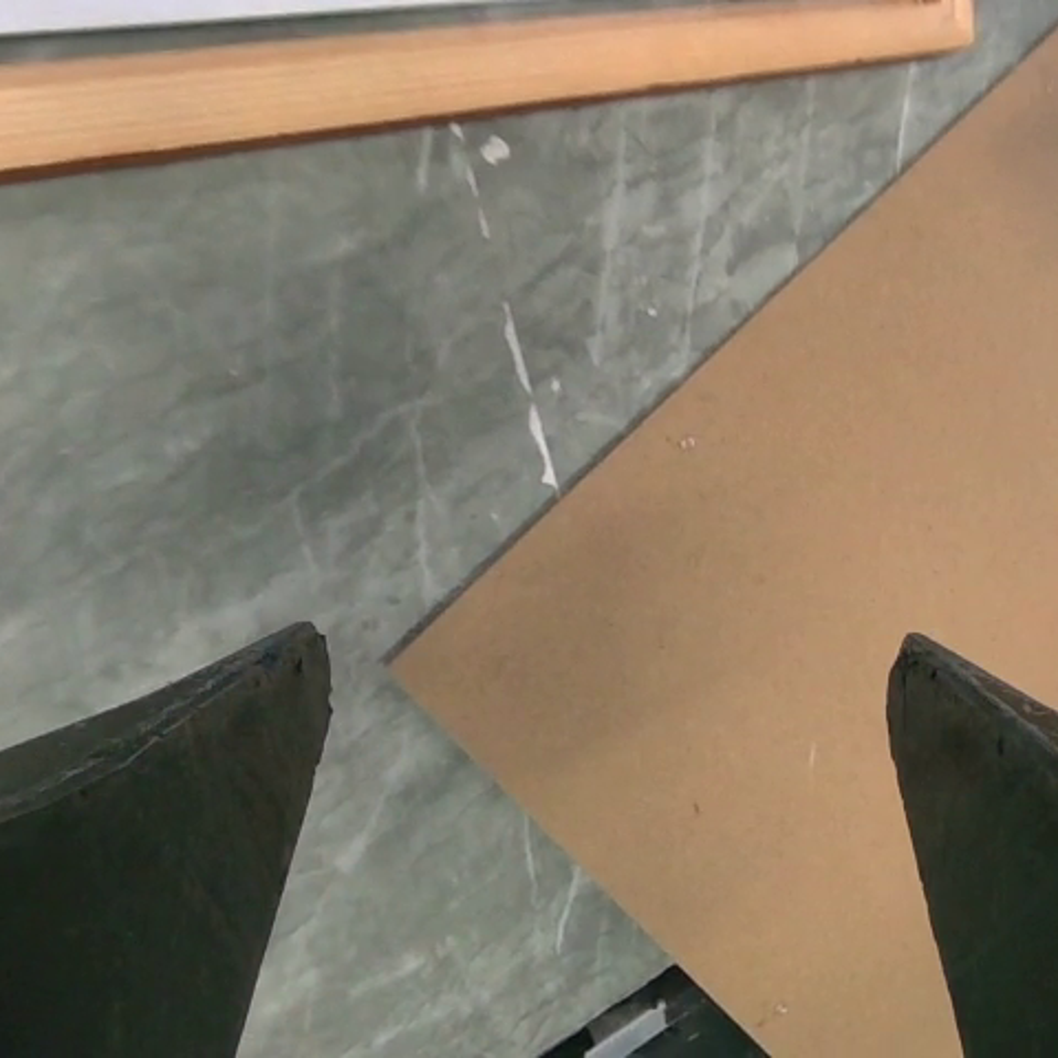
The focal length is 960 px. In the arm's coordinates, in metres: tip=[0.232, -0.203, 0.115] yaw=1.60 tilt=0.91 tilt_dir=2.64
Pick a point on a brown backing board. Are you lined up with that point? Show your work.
Brown backing board: pixel (1008, 452)
Spot straight below the gripper: (386, 550)
Offset right in the image: about 0.231 m
Offset up in the image: about 0.020 m
Image right, in the arm's axes = (cos(yaw), sin(yaw)) = (cos(1.60), sin(1.60)) = (-0.029, 1.000)
Image up, in the arm's axes = (-sin(yaw), cos(yaw)) = (-1.000, -0.029)
Move = offset right * image right + offset up * image up = 0.231 * (-0.029, 1.000) + 0.020 * (-1.000, -0.029) = (-0.027, 0.230) m
Goal = tip + move = (0.232, -0.203) + (-0.027, 0.230) = (0.205, 0.027) m
Distance to move = sqrt((-0.027)^2 + 0.230^2) = 0.232 m
Lined up (within 0.02 m)? 0.232 >= 0.02, so no
